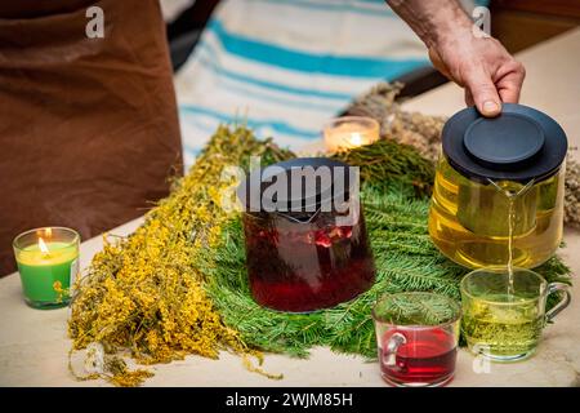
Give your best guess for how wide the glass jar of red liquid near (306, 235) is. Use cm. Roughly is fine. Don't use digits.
Sixteen centimetres.
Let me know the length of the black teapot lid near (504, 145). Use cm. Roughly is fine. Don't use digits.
Thirteen centimetres.
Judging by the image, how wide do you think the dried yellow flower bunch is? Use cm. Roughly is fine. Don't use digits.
Nineteen centimetres.
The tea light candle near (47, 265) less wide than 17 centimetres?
Yep.
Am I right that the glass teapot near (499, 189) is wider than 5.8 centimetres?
Yep.
